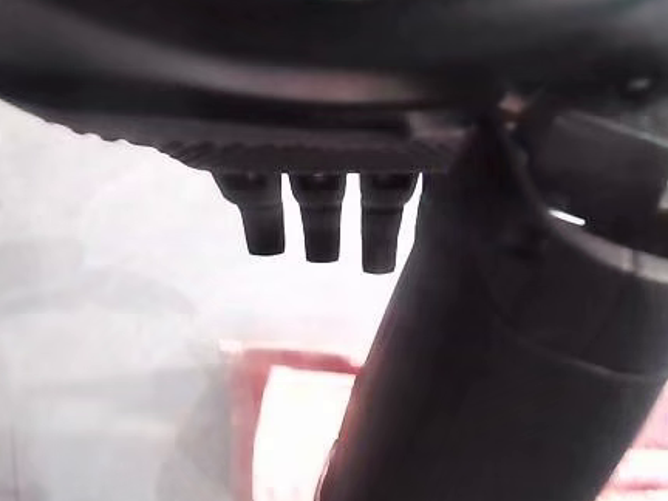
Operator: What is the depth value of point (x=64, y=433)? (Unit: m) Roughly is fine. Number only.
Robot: 0.42
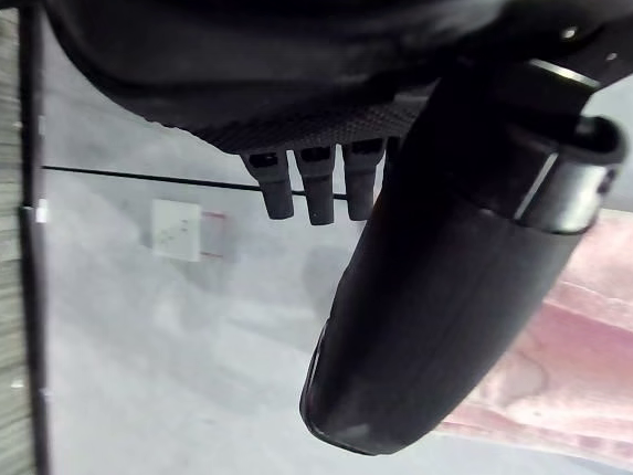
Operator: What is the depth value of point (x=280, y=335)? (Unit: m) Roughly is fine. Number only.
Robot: 0.39
